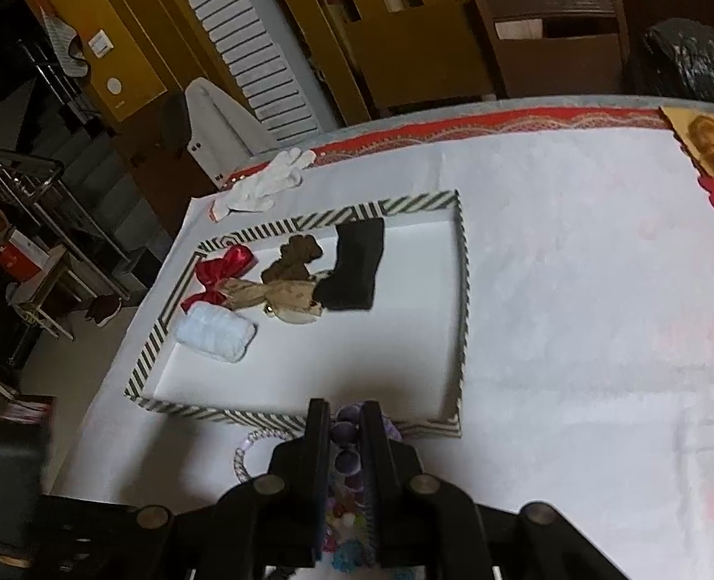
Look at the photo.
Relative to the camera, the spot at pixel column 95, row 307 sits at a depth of 2222 mm.
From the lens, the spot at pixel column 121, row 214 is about 2267 mm away.
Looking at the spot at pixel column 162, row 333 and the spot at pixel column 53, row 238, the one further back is the spot at pixel column 53, row 238.
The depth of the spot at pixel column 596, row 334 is 243 mm.
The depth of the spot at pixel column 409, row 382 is 274 mm.
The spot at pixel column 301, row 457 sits 84 mm from the camera.
